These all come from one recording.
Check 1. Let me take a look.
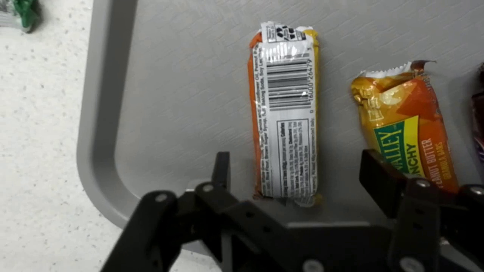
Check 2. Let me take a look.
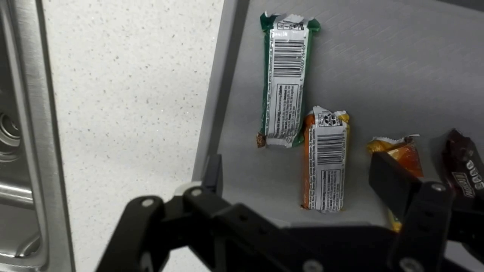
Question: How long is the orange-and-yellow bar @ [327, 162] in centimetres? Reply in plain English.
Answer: From one end to the other, the orange-and-yellow bar @ [327, 162] is roughly 10.8 cm.

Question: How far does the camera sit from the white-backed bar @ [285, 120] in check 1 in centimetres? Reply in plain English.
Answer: Judging by eye, the white-backed bar @ [285, 120] in check 1 is 16.5 cm from the camera.

